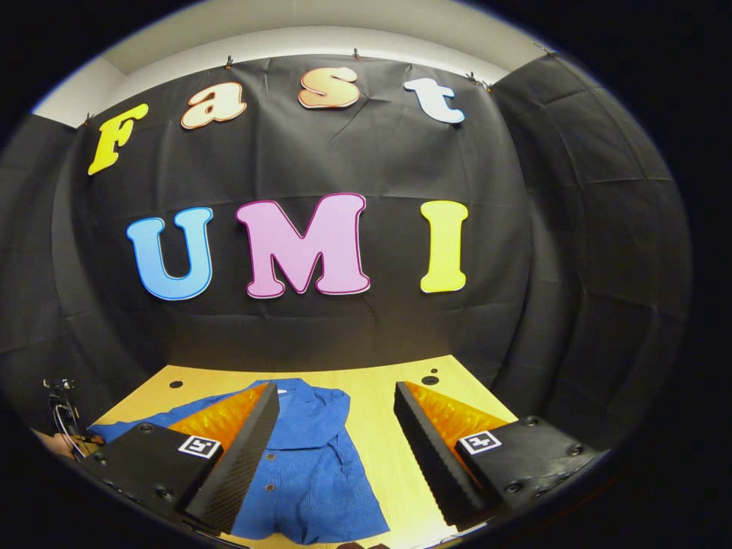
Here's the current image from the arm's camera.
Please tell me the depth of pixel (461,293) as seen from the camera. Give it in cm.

79.9

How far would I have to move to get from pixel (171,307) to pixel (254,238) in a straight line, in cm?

40.2

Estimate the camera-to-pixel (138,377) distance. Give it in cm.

58.5

